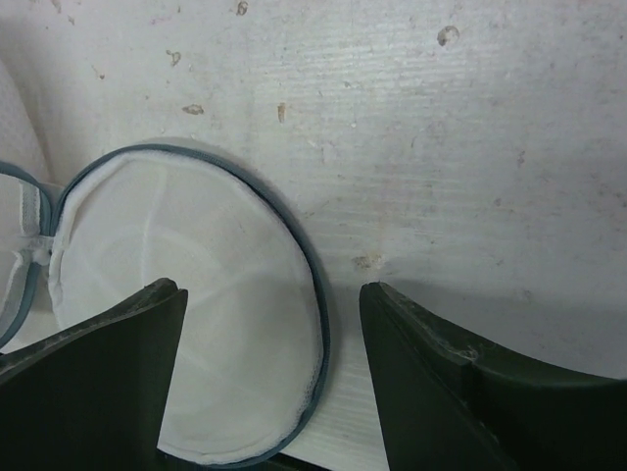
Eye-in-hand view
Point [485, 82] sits 13.7 centimetres from the camera.
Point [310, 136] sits 16.2 centimetres from the camera.
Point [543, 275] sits 14.2 centimetres from the camera.
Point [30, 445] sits 5.6 centimetres from the camera.
